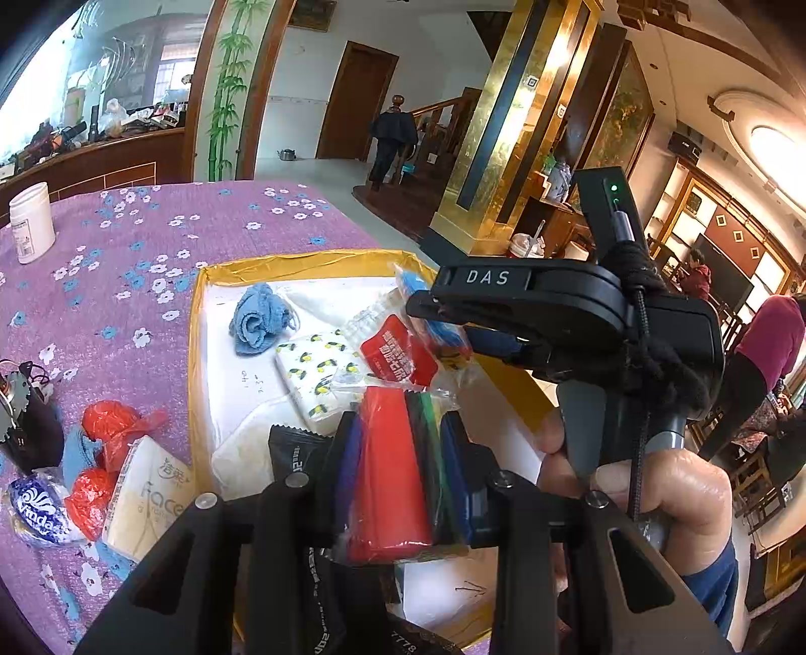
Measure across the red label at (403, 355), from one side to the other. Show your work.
True span: about 3.7 cm
Edge pixels: (379, 378), (420, 340)
Span in the image = sqrt((420 - 379)^2 + (378 - 340)^2) = 56 px
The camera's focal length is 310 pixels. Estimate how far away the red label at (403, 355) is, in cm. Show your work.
Depth = focal length * true span / span in the image = 310 * 3.7 / 56 = 20.5 cm
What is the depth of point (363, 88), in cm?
361.2
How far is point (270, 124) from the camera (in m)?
3.233
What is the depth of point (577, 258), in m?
3.022
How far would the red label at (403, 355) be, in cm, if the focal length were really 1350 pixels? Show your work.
Depth = focal length * true span / span in the image = 1350 * 3.7 / 56 = 89.2 cm
